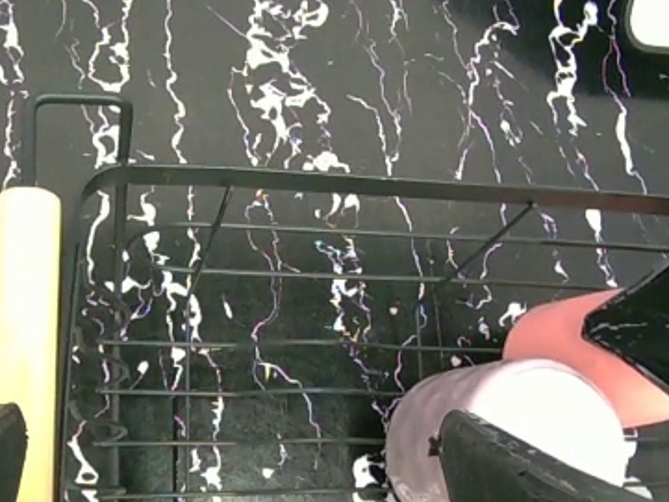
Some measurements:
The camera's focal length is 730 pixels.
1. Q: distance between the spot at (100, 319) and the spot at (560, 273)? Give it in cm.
About 29.5 cm
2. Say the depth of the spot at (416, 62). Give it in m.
About 0.515 m
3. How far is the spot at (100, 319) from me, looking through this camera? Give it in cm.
About 38.7 cm
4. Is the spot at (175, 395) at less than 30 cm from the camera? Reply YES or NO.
NO
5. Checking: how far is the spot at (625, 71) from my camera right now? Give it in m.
About 0.572 m
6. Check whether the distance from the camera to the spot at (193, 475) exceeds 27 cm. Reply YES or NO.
YES
